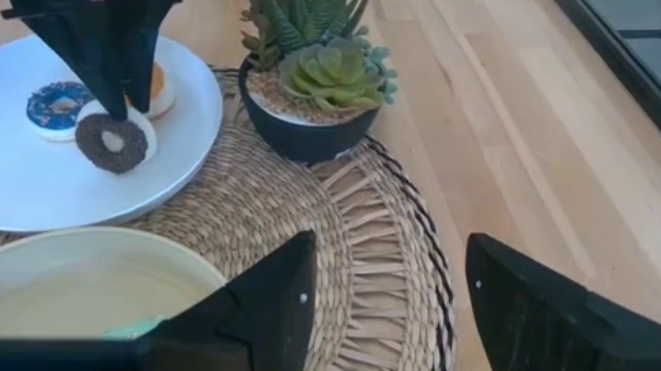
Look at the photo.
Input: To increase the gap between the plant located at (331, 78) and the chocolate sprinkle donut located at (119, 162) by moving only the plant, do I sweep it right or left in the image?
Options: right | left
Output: right
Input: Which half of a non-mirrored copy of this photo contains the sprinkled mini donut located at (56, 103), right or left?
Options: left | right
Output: left
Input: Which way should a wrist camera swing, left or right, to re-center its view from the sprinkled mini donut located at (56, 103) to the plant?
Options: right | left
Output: right
